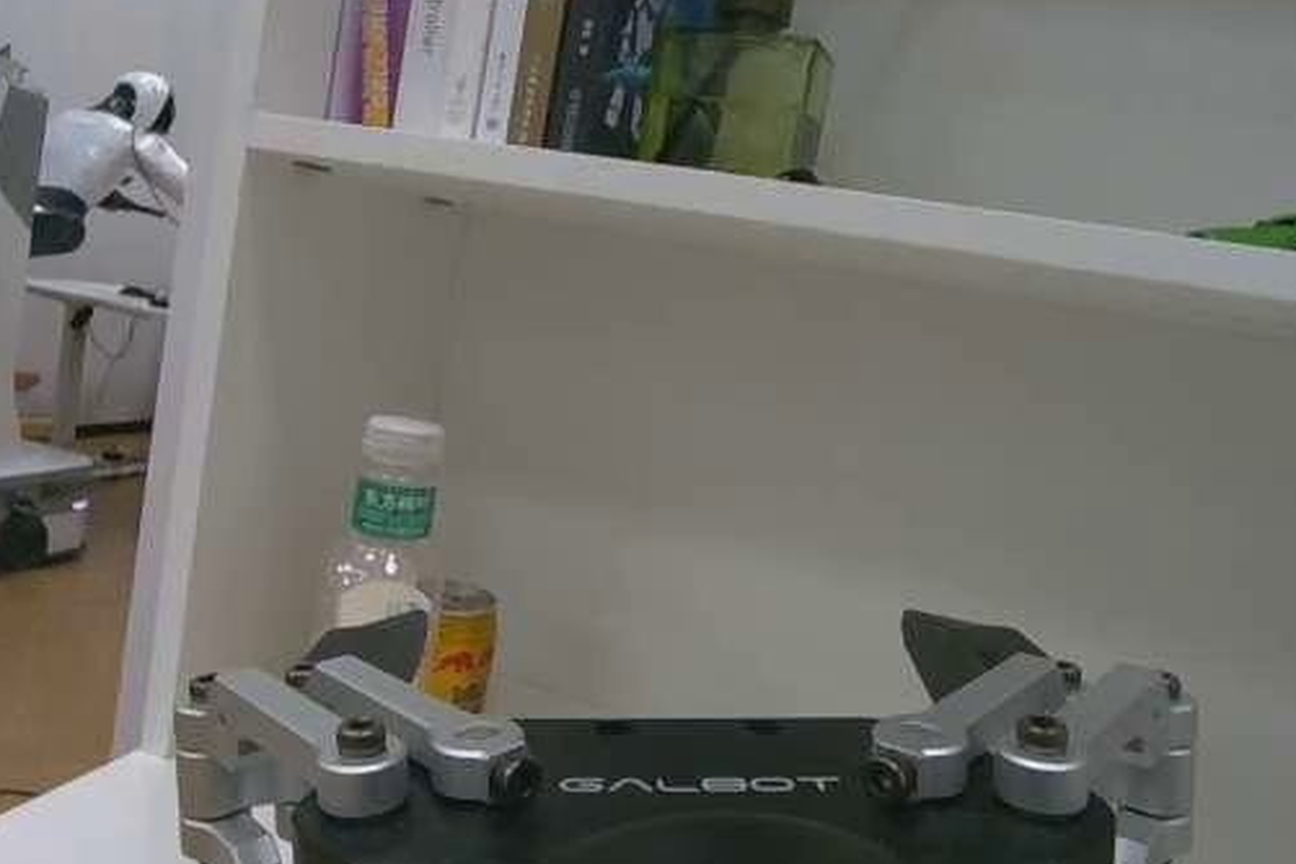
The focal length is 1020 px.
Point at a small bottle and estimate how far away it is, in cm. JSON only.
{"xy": [741, 86], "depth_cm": 53.3}
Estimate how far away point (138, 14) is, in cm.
411.2
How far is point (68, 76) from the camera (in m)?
3.870
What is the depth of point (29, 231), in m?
2.577
